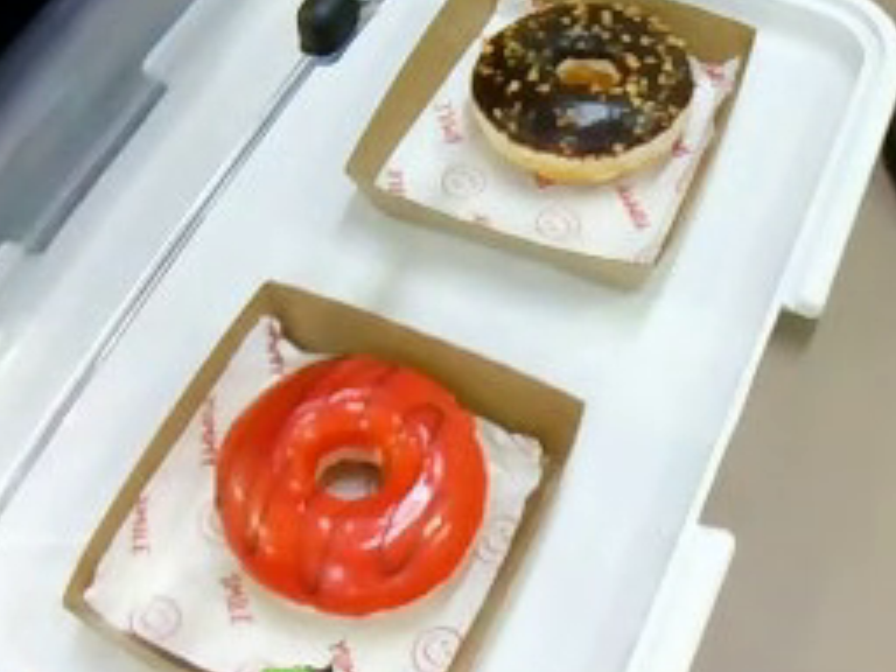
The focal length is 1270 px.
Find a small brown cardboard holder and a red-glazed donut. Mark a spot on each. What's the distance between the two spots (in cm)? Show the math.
Small brown cardboard holder: pixel (512, 400), depth ≈ 44.5 cm
Red-glazed donut: pixel (334, 554), depth ≈ 39.5 cm
Gap in the image plane ≈ 7.1 cm
Depth gap = 44.5 - 39.5 = 5.0 cm
Distance = √(gap in the image plane² + depth gap²) = √(7.1² + 5.0²) = 8.7 cm
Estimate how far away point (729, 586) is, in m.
0.439
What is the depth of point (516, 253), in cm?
50.4
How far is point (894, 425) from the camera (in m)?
0.477
